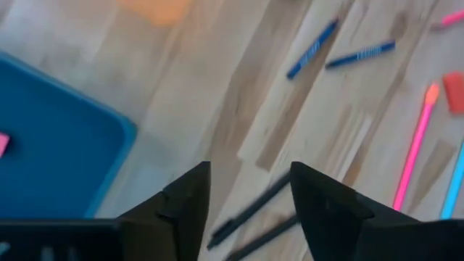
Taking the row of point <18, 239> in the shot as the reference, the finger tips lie above it.
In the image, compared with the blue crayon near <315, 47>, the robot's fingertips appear lower.
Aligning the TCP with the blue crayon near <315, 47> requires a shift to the right.
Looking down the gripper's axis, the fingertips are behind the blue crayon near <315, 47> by 7 in.
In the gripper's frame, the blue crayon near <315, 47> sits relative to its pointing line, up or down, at 2 in up.
